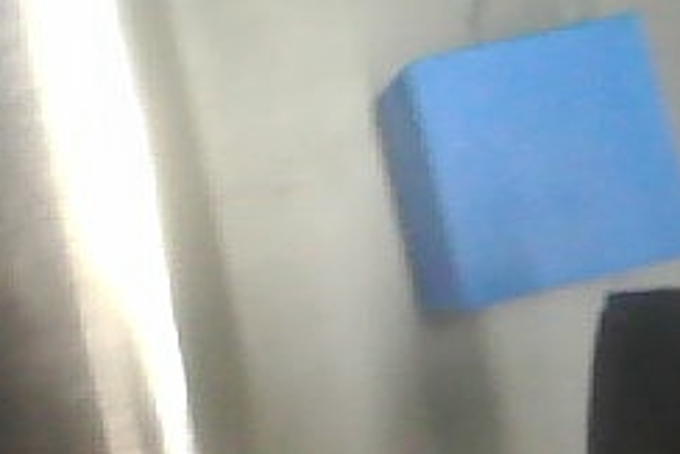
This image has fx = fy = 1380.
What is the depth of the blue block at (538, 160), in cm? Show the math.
Real size: about 4.1 cm
Opposite edges: (396, 197), (669, 127)
Size in pixels = sqrt((669 - 396)^2 + (197 - 127)^2) = 282 px
Distance from the camera = focal length * real size / size in pixels = 1380 * 4.1 / 282 = 20.1 cm
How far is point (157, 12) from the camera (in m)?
0.22
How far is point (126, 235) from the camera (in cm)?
22.1
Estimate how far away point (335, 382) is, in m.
0.22
